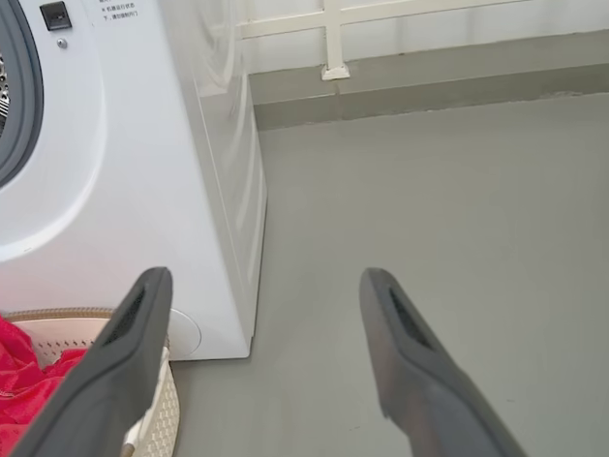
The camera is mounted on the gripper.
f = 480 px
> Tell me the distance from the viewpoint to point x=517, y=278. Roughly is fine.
It's about 27 inches away.
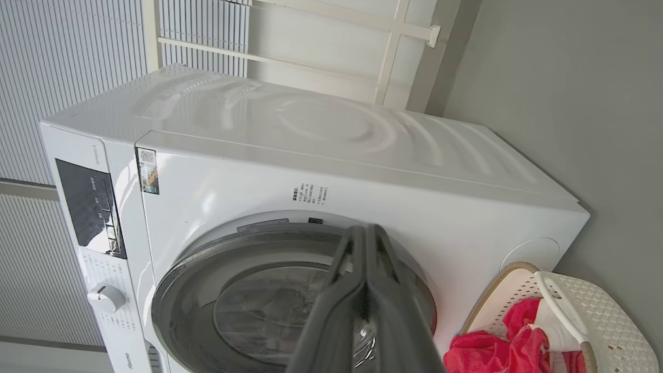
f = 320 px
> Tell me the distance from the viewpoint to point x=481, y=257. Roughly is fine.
It's about 20 inches away.
